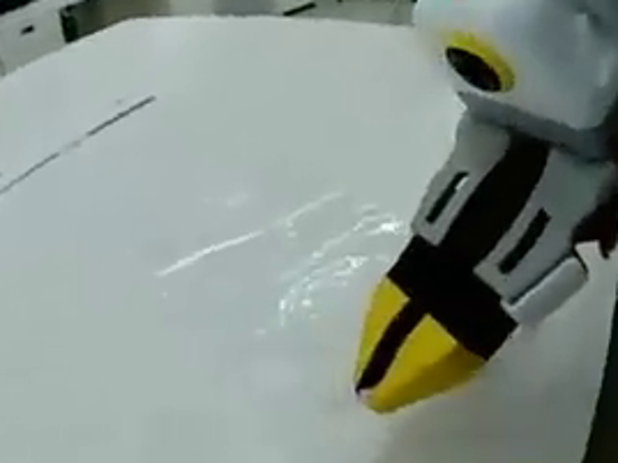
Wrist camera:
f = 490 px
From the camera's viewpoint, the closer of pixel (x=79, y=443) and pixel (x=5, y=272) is pixel (x=79, y=443).
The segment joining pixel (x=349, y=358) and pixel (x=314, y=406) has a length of 37 mm.
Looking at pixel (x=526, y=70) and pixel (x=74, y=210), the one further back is pixel (x=74, y=210).
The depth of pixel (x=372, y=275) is 321 mm.
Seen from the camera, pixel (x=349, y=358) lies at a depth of 267 mm.
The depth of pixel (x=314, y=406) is 244 mm.
